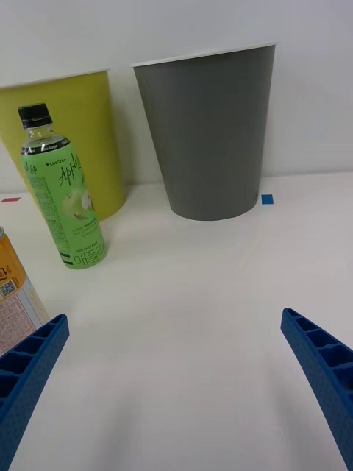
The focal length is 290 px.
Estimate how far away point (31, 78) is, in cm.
52.8
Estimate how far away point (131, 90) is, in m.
0.52
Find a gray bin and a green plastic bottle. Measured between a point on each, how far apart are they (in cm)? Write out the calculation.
Gray bin: at (210, 132), depth ≈ 38.0 cm
Green plastic bottle: at (62, 193), depth ≈ 33.4 cm
Difference across the image ≈ 19.8 cm
Depth difference = 38.0 - 33.4 = 4.6 cm
Total distance = √(difference across the image² + depth difference²) = √(19.8² + 4.6²) = 20.3 cm
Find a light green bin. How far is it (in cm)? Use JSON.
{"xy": [88, 140], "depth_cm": 43.5}
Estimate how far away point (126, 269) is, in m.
0.38
